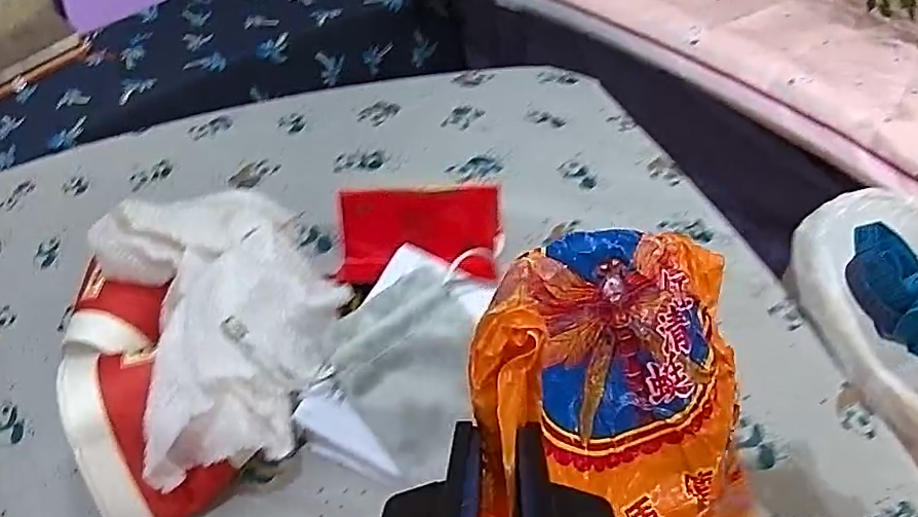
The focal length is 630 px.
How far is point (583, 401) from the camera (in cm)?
14.6
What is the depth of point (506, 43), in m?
0.88
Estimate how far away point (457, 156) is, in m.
0.45
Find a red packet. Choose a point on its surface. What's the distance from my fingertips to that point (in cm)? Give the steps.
Where the fingertips would meet: pixel (497, 439), depth ~ 13.1 cm
Red packet: pixel (442, 222), depth ~ 35.5 cm
Ahead = object depth - fingertip depth = 35.5 - 13.1 = 22.4 cm
Right of the fingertips ~ -3.2 cm
Down from the fingertips ~ -6.4 cm
Distance = sqrt(ahead**2 + right**2 + down**2) = sqrt(22.4**2 + (-3.2)**2 + (-6.4)**2) = 23.5 cm
